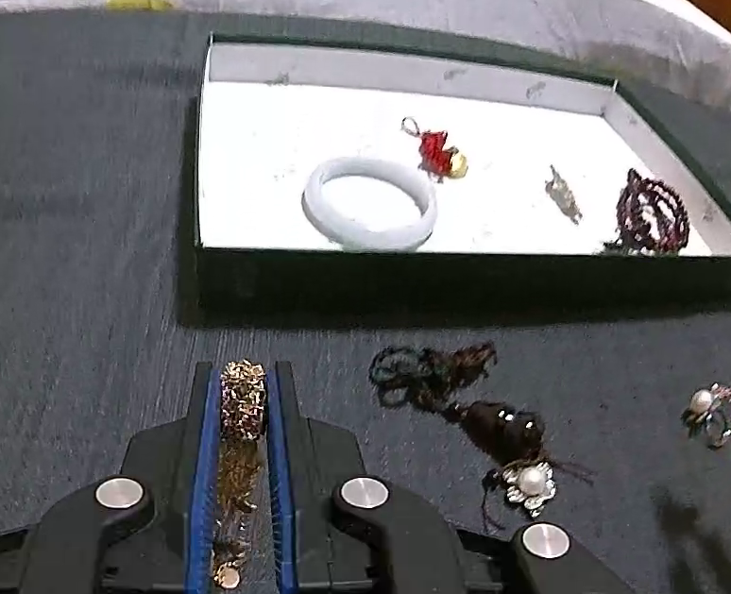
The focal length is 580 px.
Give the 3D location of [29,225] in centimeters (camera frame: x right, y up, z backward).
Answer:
(-15.6, 3.2, -23.8)

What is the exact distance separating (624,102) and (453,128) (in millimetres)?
165

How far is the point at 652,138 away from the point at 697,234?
0.285 feet

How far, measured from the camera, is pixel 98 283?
0.226 meters

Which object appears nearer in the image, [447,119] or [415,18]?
[447,119]

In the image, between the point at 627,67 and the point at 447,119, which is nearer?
the point at 447,119

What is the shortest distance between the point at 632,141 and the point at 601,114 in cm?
4.5

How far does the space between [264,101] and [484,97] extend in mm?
167

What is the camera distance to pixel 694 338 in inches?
11.13

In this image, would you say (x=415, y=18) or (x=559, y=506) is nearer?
(x=559, y=506)

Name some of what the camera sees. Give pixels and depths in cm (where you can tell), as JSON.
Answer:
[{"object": "white bangle", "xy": [368, 203]}, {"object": "gold chain bracelet", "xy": [244, 412]}, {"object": "green tray", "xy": [470, 280], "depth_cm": 24.2}, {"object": "red charm", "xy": [436, 152], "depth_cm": 32.9}, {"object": "dark red bead bracelet", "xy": [654, 213]}]

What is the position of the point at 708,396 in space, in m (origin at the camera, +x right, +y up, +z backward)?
(0.162, -0.049, -0.235)

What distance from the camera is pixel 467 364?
0.229 meters

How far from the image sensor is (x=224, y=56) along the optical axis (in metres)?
0.351

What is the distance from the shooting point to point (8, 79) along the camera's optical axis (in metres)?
0.325

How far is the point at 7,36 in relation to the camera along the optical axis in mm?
395

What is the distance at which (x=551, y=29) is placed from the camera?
58.9 centimetres

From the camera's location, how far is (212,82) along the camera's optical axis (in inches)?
14.16
